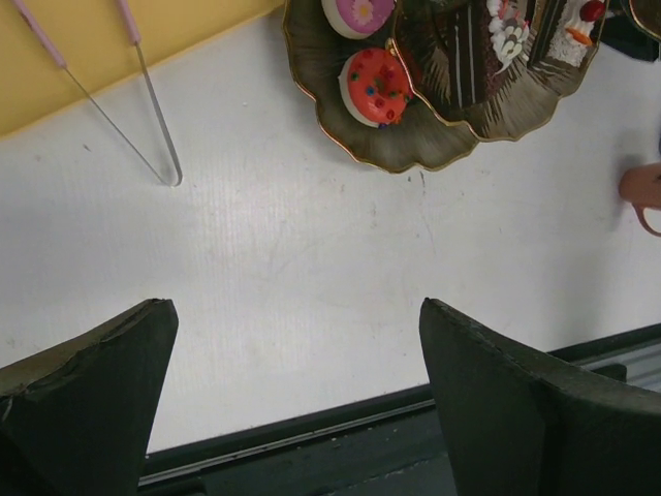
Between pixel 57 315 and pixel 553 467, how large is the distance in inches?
14.73

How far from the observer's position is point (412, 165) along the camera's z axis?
1.403 ft

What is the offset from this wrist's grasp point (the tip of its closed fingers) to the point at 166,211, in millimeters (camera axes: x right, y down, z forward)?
(-127, -51, 222)

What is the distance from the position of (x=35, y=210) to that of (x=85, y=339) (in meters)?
0.288

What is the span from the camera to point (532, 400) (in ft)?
0.257

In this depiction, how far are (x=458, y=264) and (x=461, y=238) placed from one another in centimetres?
2.9

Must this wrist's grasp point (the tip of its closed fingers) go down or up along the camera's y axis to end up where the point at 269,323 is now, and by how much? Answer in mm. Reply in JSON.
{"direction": "down", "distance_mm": 53}

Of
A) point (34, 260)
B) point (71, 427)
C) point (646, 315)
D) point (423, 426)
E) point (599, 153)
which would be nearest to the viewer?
point (71, 427)

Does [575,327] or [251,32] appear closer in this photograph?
[251,32]

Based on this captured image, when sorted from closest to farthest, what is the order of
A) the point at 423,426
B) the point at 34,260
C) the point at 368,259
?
the point at 34,260
the point at 368,259
the point at 423,426

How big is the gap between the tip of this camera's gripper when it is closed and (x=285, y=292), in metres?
0.283

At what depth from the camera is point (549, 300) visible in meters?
0.590

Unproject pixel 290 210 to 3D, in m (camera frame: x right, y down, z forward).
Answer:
(-0.038, -0.035, 0.419)

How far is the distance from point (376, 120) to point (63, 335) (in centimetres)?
32.3

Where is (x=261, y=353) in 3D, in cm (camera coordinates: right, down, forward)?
(-6.7, 10.2, 42.7)

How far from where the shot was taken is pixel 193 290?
1.279 feet

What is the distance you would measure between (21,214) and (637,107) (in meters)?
0.712

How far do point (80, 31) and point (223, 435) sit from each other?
367 millimetres

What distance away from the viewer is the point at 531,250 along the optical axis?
1.846 feet

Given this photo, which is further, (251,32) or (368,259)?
(368,259)

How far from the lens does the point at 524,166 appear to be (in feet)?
1.764

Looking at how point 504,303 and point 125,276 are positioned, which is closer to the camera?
point 125,276

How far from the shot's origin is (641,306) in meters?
0.675

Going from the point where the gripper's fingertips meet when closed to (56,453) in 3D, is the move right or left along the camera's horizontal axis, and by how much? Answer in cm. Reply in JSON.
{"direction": "left", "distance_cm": 3.7}

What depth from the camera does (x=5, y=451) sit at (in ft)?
0.203

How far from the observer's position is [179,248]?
1.245 feet

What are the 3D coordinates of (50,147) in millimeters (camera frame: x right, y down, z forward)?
(-214, -77, 327)
